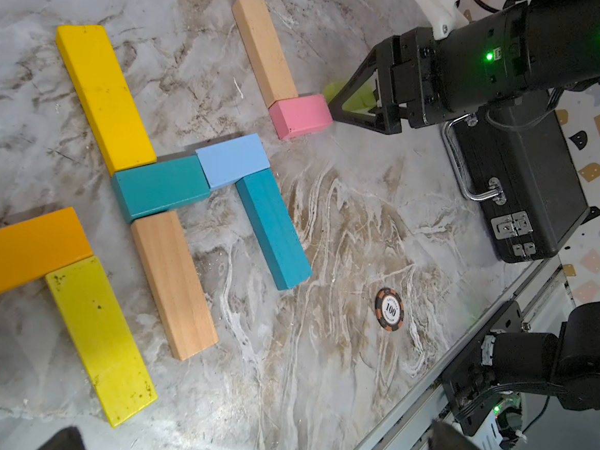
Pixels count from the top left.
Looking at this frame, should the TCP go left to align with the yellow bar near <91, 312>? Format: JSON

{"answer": true}

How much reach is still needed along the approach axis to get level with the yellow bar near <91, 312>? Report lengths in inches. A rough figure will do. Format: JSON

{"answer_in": 4}

